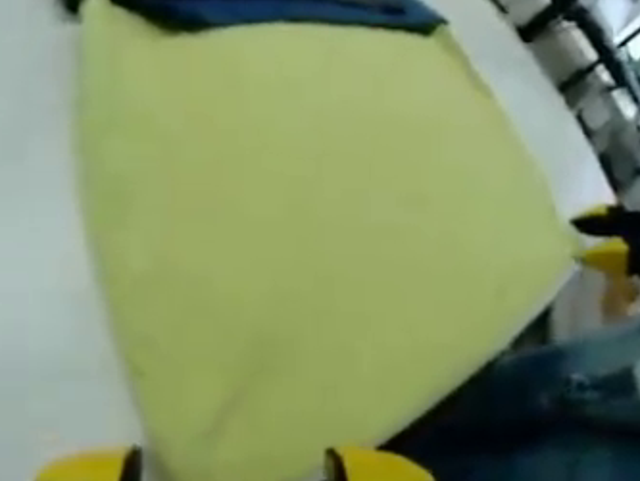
Q1. Point (183,131) is how far from point (431,397)? Measure in m.
A1. Just about 0.162 m.

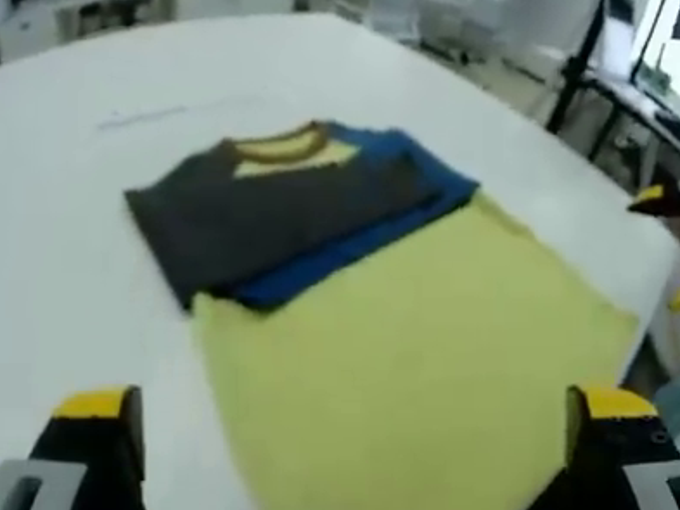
Q2. Point (236,358) is how far from point (225,2)? Measure in m.
A2. Just about 2.339 m.

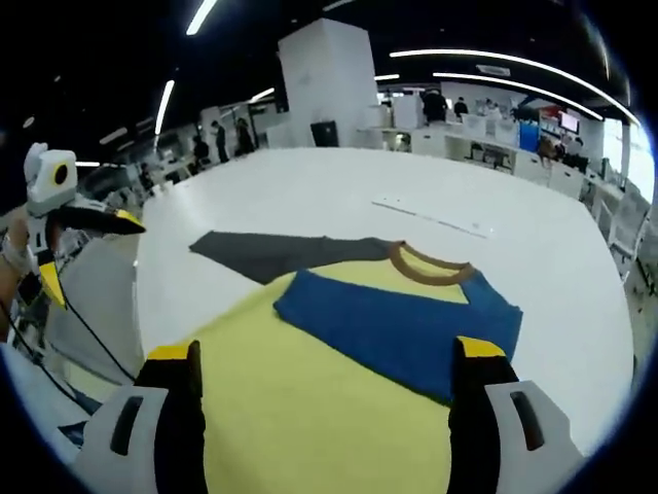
Q3. Point (150,207) is how far from the grey sleeve located at (278,252)? Measure in m.
A3. Just about 1.210 m.

